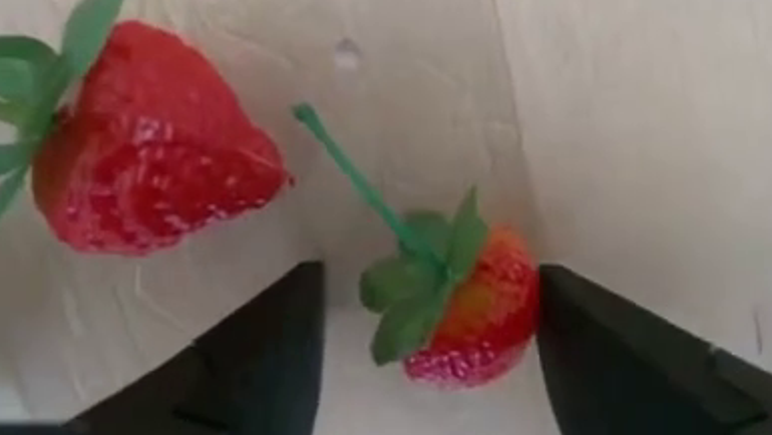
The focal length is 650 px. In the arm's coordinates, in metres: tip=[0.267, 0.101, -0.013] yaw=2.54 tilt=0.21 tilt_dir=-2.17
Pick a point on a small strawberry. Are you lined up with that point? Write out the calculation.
Small strawberry: pixel (464, 307)
Spot straight below the gripper: (438, 294)
Offset right in the image ≈ 0.003 m
Offset up in the image ≈ 0.003 m
Image right, in the arm's axes = (cos(yaw), sin(yaw)) = (cos(2.54), sin(2.54)) = (-0.824, 0.566)
Image up, in the arm's axes = (-sin(yaw), cos(yaw)) = (-0.566, -0.824)
Move = offset right · image right + offset up · image up = 0.003 · (-0.824, 0.566) + 0.003 · (-0.566, -0.824) = (-0.004, -0.001) m
New position = tip + move = (0.267, 0.101) + (-0.004, -0.001) = (0.263, 0.100) m
Distance to move = √((-0.004)² + (-0.001)²) = 0.004 m
Lined up (within 0.02 m)? 0.004 < 0.02, so yes
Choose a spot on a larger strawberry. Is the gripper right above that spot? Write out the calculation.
Larger strawberry: pixel (151, 137)
Spot straight below the gripper: (438, 294)
Offset right in the image ≈ -0.038 m
Offset up in the image ≈ 0.029 m
Image right, in the arm's axes = (cos(yaw), sin(yaw)) = (cos(2.54), sin(2.54)) = (-0.824, 0.566)
Image up, in the arm's axes = (-sin(yaw), cos(yaw)) = (-0.566, -0.824)
Move = offset right · image right + offset up · image up = -0.038 · (-0.824, 0.566) + 0.029 · (-0.566, -0.824) = (0.015, -0.045) m
New position = tip + move = (0.267, 0.101) + (0.015, -0.045) = (0.282, 0.056) m
Distance to move = √(0.015² + (-0.045)²) = 0.047 m
Lined up (within 0.02 m)? 0.047 ≥ 0.02, so no
